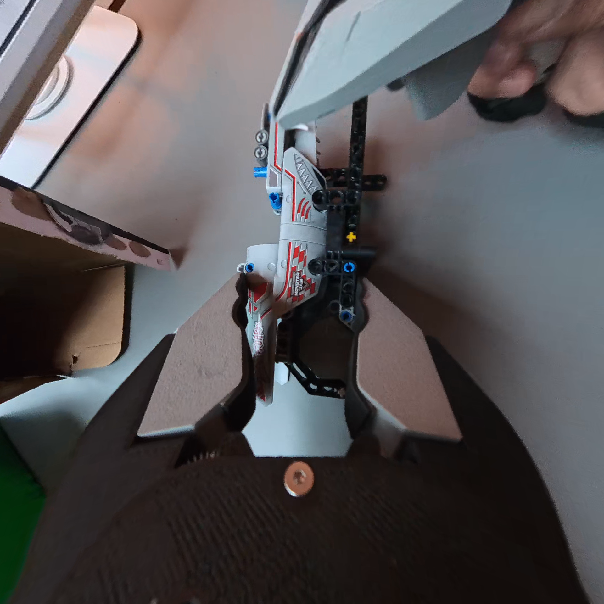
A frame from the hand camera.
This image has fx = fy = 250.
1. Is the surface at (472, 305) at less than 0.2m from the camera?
Yes.
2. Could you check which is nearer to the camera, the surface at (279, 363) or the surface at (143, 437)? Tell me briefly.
Pretty sure it's the surface at (143, 437).
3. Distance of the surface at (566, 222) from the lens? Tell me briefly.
Roughly 0.152m from the viewpoint.
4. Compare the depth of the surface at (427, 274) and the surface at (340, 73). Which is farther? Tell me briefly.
The surface at (427, 274) is farther.
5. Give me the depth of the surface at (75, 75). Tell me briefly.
Maybe 0.275m.
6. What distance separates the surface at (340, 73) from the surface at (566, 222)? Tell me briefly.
approx 0.169m
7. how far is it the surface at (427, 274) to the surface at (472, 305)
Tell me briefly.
0.032m
